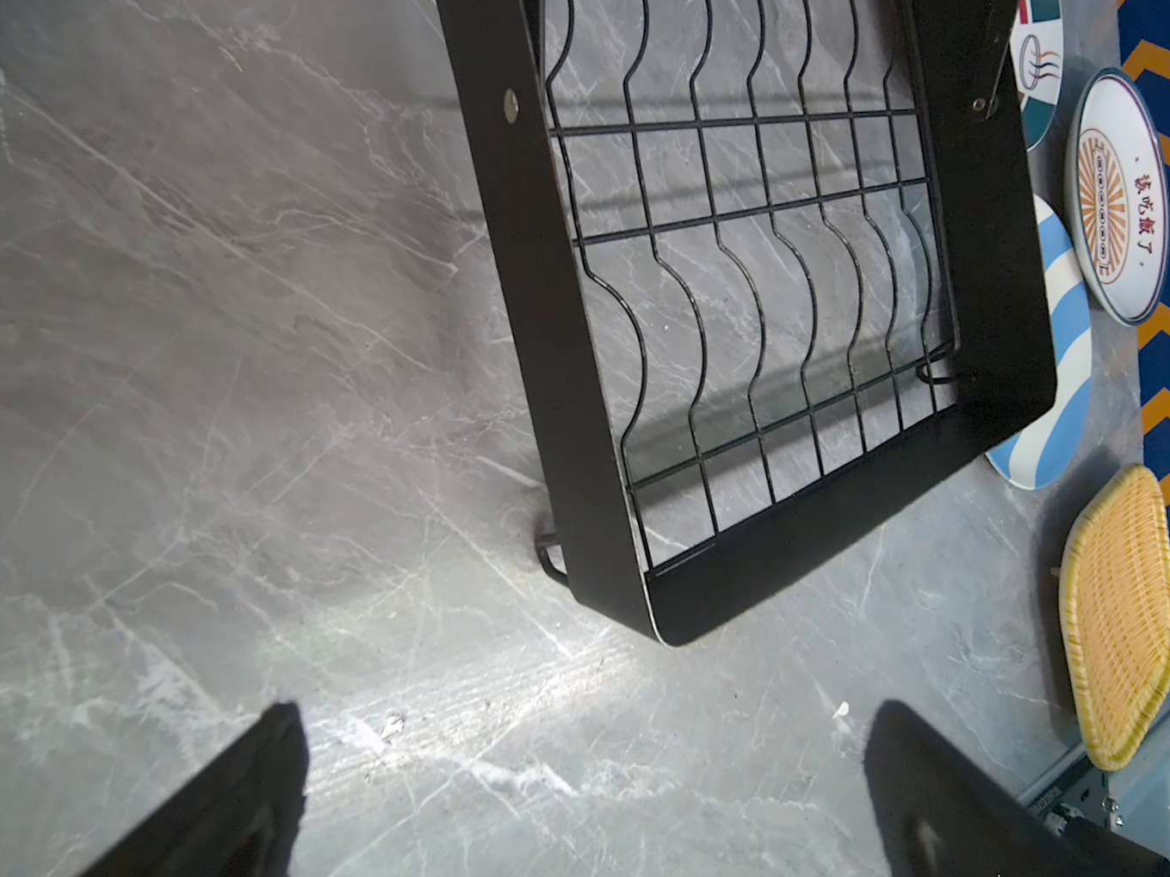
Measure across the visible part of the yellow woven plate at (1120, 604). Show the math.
Real size ≈ 20.5 cm
Edge pixels: (1103, 490), (1138, 749)
Size in pixels = sqrt((1138 - 1103)^2 + (749 - 490)^2) = 261 px
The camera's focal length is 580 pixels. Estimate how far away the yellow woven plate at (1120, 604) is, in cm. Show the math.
Depth = focal length * real size / size in pixels = 580 * 20.5 / 261 = 45.6 cm
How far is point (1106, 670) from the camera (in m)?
0.469
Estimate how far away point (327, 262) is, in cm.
19.3
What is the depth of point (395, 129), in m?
0.205
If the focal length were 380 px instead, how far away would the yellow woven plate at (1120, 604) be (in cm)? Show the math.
Depth = focal length * real size / size in pixels = 380 * 20.5 / 261 = 29.8 cm
